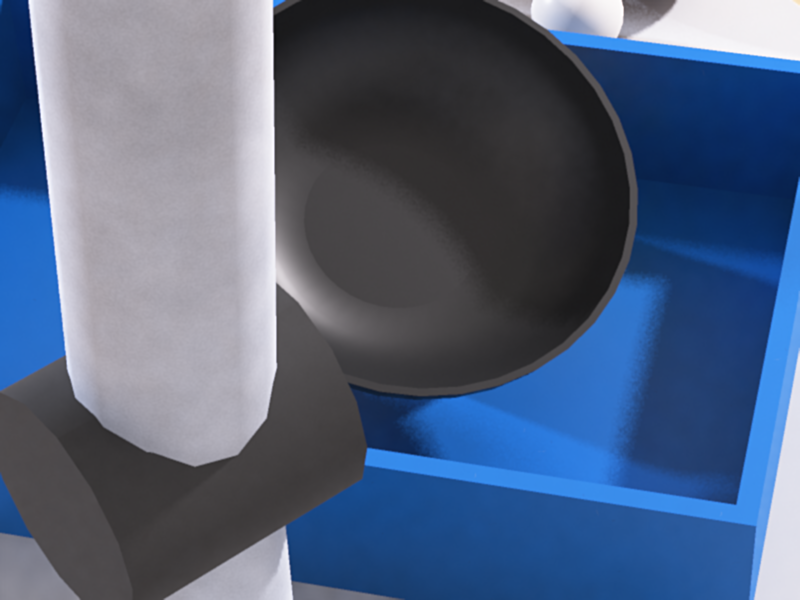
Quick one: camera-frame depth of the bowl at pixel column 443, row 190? The depth is 1074 millimeters.
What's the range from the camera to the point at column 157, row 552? 783 millimeters or so.
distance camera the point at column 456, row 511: Roughly 971 millimeters.
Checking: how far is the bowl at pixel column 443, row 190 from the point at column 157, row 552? Just about 327 millimeters.
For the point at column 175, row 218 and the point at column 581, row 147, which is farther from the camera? The farther one is the point at column 581, row 147.
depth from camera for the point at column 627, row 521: The depth is 953 millimeters.
